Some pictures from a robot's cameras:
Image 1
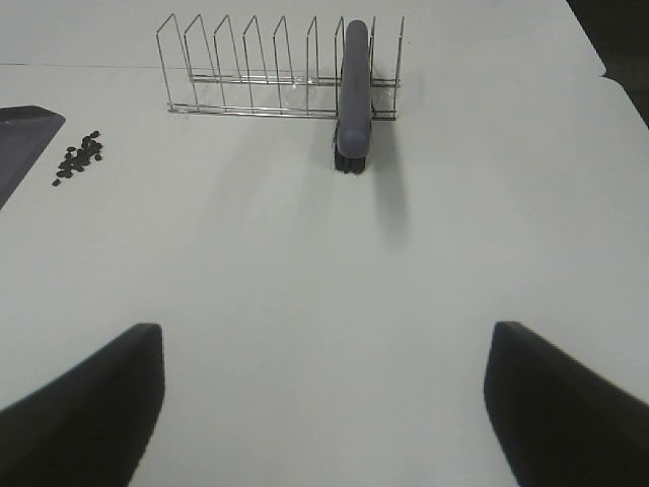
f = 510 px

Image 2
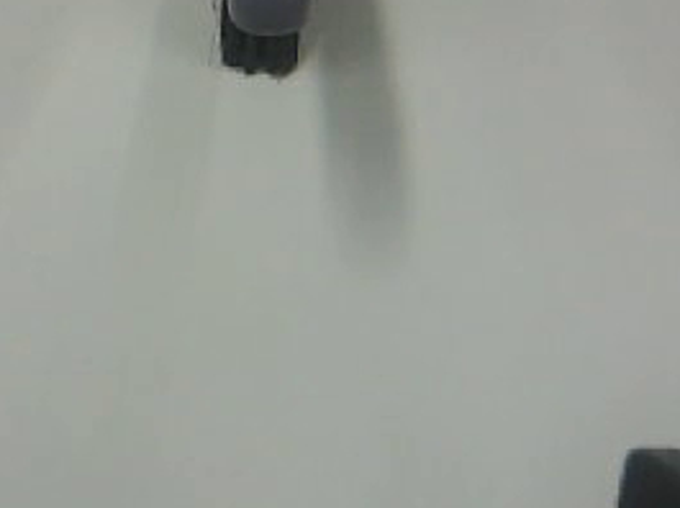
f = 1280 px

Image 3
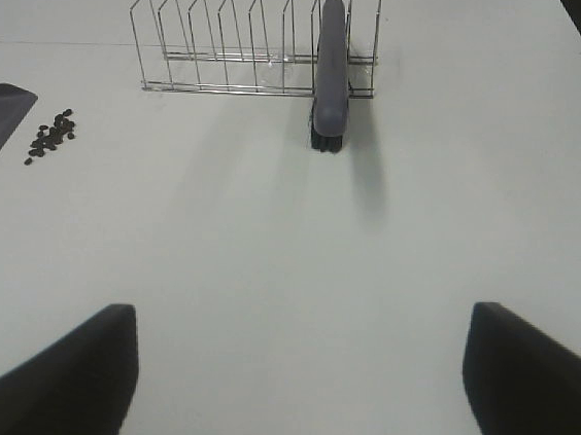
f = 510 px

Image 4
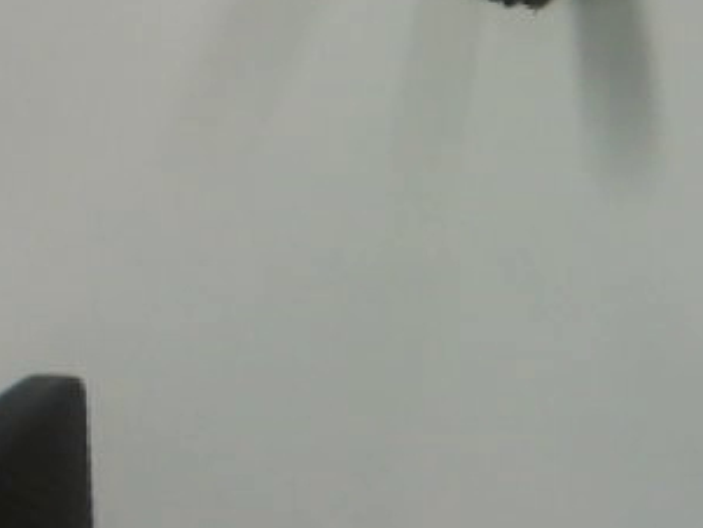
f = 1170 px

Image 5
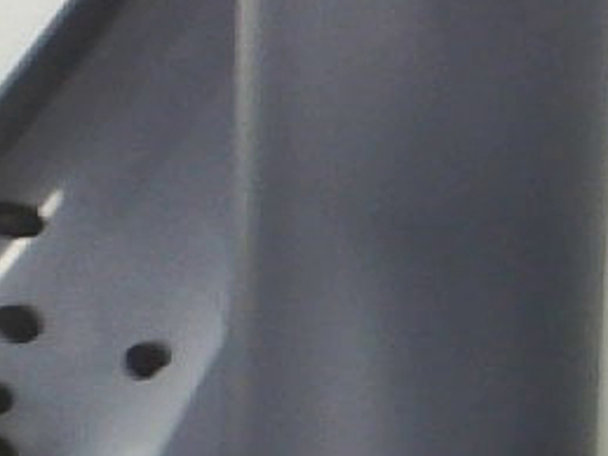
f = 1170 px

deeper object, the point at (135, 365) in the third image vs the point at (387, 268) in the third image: point at (387, 268) in the third image
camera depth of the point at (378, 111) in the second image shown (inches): 21.8
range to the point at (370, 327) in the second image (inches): 18.5
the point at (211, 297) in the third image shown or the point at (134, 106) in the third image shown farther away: point at (134, 106) in the third image shown
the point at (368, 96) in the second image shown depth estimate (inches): 22.1
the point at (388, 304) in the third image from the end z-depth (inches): 16.7
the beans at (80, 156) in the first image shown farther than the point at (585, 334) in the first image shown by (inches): 7.3
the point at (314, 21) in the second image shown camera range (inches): 23.5
